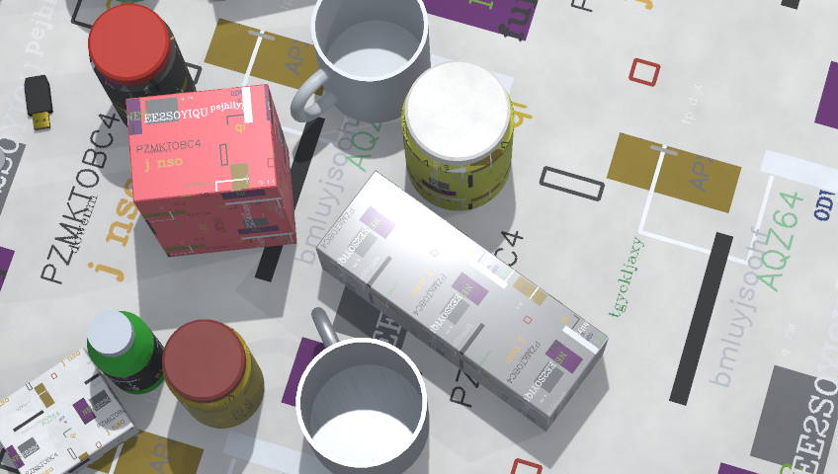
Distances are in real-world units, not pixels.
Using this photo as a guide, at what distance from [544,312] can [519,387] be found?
0.183 ft

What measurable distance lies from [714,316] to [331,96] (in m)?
0.324

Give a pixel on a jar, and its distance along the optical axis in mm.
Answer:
(212, 373), 1372 mm

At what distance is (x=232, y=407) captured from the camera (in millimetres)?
1410

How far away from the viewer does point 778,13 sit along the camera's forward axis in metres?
1.548

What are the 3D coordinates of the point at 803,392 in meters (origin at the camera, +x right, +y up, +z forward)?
(0.278, -0.112, 1.480)

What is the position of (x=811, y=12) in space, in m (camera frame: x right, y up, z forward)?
(0.296, 0.170, 1.547)

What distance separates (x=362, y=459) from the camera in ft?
4.829

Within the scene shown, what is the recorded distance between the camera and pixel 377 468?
4.581ft

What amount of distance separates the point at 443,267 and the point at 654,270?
0.169 m

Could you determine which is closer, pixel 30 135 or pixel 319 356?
pixel 319 356

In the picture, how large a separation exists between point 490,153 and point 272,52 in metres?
0.233

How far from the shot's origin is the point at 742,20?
1.547m

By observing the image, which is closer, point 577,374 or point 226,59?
point 577,374

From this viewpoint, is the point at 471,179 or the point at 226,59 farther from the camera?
the point at 226,59

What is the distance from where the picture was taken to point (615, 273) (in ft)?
4.934

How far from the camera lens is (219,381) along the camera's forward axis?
1.371 meters

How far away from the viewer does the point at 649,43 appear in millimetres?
1545
